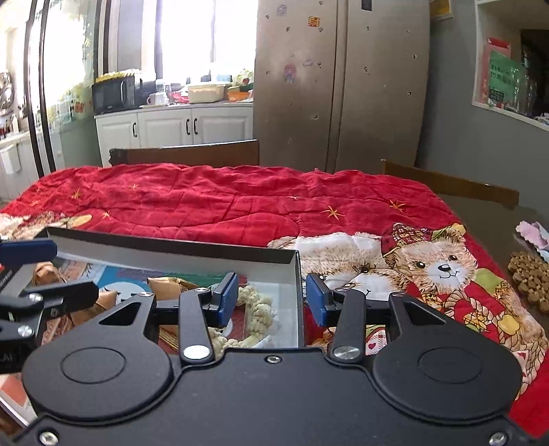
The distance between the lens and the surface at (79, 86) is 146cm.
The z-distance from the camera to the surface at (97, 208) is 36cm.
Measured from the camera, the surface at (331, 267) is 26cm away.
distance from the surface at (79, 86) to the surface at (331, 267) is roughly 234cm
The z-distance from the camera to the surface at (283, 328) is 18cm.
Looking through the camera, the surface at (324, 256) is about 28cm away.
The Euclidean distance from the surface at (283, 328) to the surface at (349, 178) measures 37cm.
